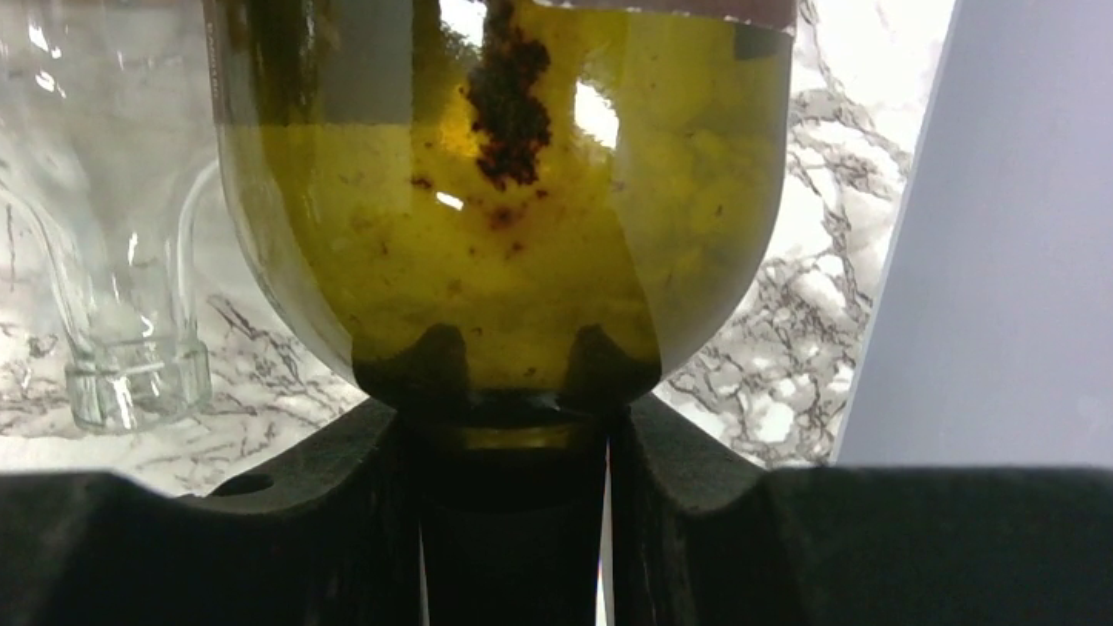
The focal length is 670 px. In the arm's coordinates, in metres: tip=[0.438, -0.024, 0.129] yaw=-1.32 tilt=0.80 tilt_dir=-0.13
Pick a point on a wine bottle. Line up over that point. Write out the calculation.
Wine bottle: pixel (502, 57)
Going straight down, the gripper lands at: (430, 281)
Error right in the image ≈ -0.024 m, ignoring height (the point only appears right of the landing spot because of the viewpoint)
Error up in the image ≈ 0.053 m
Image right, in the arm's axes = (cos(yaw), sin(yaw)) = (cos(-1.32), sin(-1.32)) = (0.248, -0.969)
Image up, in the arm's axes = (-sin(yaw), cos(yaw)) = (0.969, 0.248)
Move = error right * image right + error up * image up = -0.024 * (0.248, -0.969) + 0.053 * (0.969, 0.248) = (0.045, 0.036) m
Target = tip + move = (0.438, -0.024) + (0.045, 0.036) = (0.483, 0.012) m
Distance to move = sqrt(0.045^2 + 0.036^2) = 0.058 m
Lined up before moving (within 0.02 m)? 0.058 >= 0.02, so no
